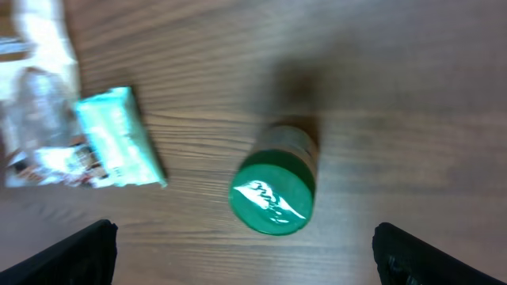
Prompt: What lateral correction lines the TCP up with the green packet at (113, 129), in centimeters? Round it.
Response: 15 cm left.

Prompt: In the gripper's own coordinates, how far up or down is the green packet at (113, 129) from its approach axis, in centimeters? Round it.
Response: 3 cm down.

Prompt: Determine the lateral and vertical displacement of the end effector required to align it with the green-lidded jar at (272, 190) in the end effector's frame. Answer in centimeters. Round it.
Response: 1 cm right, 3 cm down.

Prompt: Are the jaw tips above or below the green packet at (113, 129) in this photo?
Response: Below.

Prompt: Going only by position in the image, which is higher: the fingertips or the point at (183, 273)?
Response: The fingertips.

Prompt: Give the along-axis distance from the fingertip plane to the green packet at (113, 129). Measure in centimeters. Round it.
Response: 19 cm.

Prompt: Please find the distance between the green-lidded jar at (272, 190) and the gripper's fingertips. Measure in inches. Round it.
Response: 3 in.

